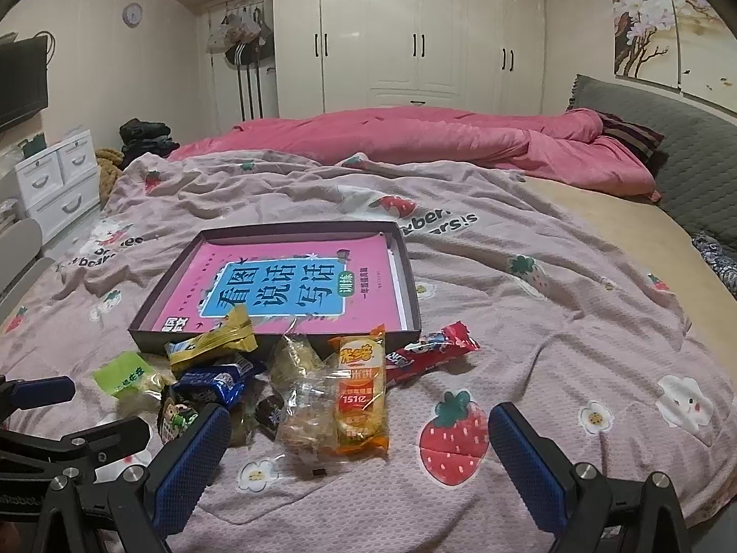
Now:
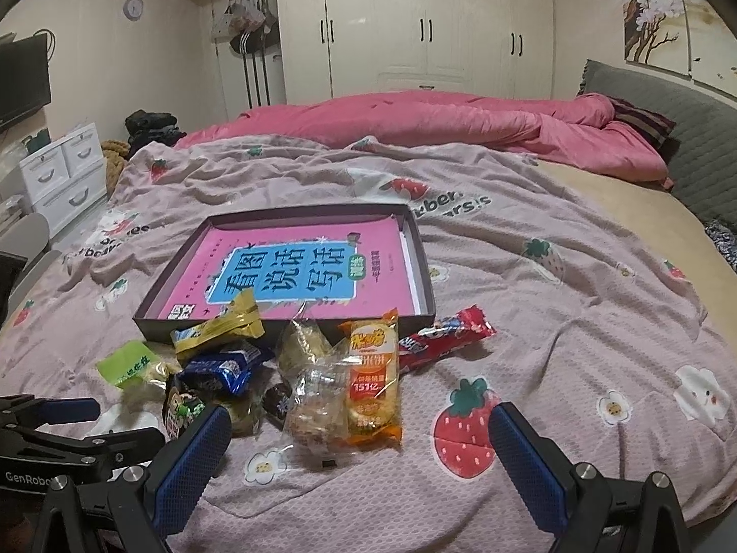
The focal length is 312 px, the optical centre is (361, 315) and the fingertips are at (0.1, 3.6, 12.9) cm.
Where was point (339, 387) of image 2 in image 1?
[328, 399]
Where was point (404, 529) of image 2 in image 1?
[391, 534]
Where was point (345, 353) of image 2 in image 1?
[334, 367]
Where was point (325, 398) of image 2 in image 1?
[315, 410]
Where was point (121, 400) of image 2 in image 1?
[116, 409]
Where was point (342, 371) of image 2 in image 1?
[331, 384]
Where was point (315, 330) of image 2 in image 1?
[306, 344]
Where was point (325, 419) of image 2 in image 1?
[316, 430]
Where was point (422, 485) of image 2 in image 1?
[408, 492]
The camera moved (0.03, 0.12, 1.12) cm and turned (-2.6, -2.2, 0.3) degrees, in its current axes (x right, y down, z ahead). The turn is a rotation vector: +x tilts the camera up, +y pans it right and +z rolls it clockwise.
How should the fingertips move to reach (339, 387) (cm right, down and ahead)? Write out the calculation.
Match in image 1: (328, 399)
Lens distortion: small
With the camera's turn undone = (328, 399) rotated by (2.6, 2.2, -0.3) degrees = (341, 384)
Disparity in y = 384 - 387 = -3 px, too small to triangulate
Depth by eye: about 19.8 cm
Right of the camera = (x - centre x) * depth / focal length = (339 - 361) * 19.8 / 312 = -1.4 cm
Down from the camera = (y - centre y) * depth / focal length = (387 - 315) * 19.8 / 312 = 4.6 cm
From the fingertips = (right, down, depth) - fingertips = (-1.4, 4.6, 19.8) - (0.1, 3.6, 12.9) = (-1.5, 1.0, 6.9) cm
Would the fingertips close on that exact spot? no
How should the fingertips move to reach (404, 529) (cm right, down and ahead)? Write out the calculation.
Match in image 1: (391, 534)
Lens distortion: too large to triangulate
Depth by eye: about 15.3 cm
Right of the camera: about 2.6 cm
Down from the camera: about 12.8 cm
From the fingertips = (right, down, depth) - fingertips = (2.6, 12.8, 15.3) - (0.1, 3.6, 12.9) = (2.5, 9.2, 2.4) cm
Would the fingertips close on that exact spot? no
